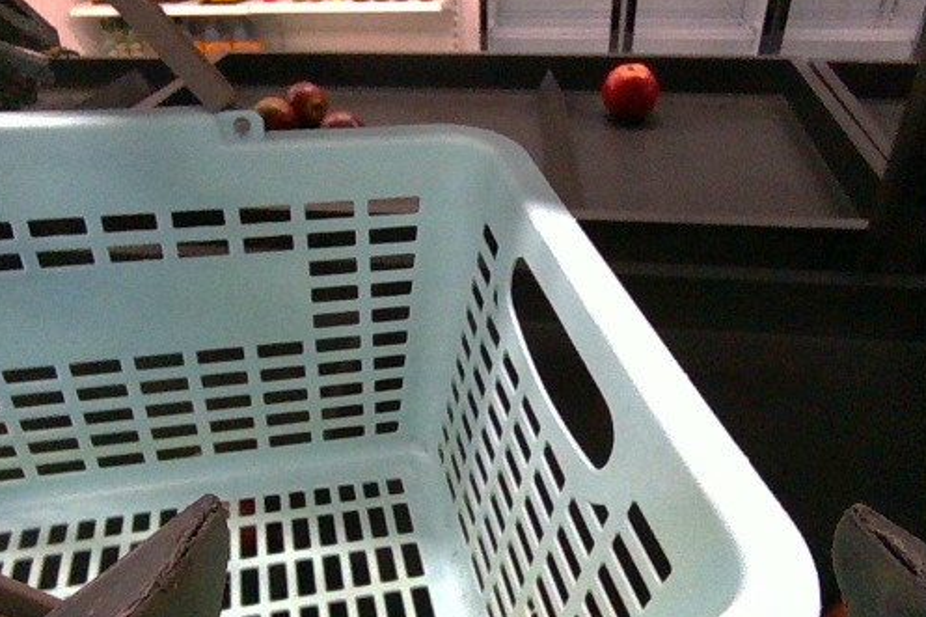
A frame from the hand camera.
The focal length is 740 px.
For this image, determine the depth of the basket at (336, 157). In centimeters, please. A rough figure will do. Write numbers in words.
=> thirty-four centimetres
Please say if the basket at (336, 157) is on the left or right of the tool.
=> left
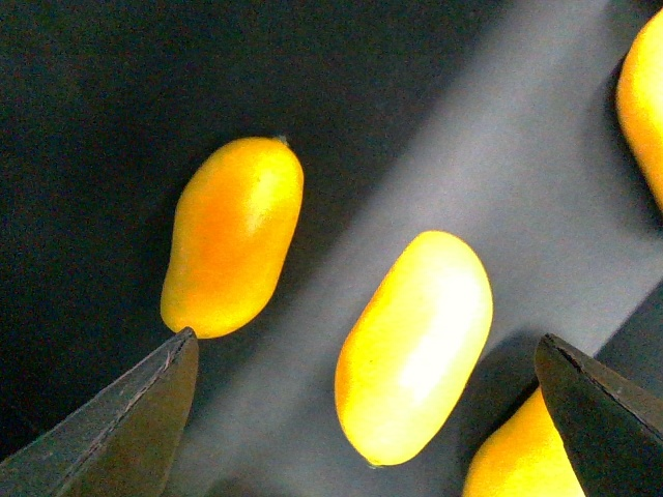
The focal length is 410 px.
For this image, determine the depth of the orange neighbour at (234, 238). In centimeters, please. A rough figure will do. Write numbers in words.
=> twenty centimetres
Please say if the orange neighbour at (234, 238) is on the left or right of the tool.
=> left
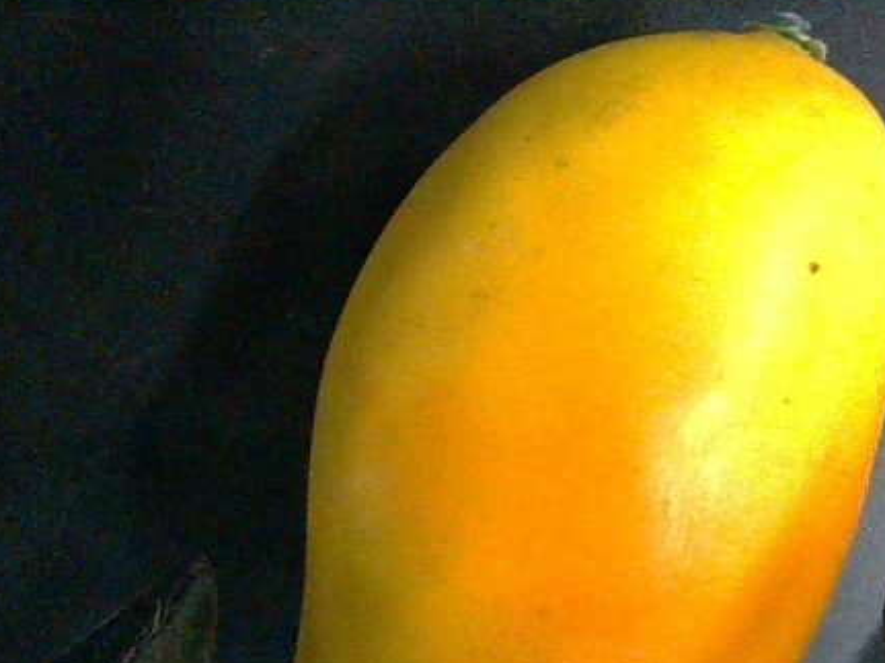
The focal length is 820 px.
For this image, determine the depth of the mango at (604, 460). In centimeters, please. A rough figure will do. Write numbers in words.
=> seven centimetres
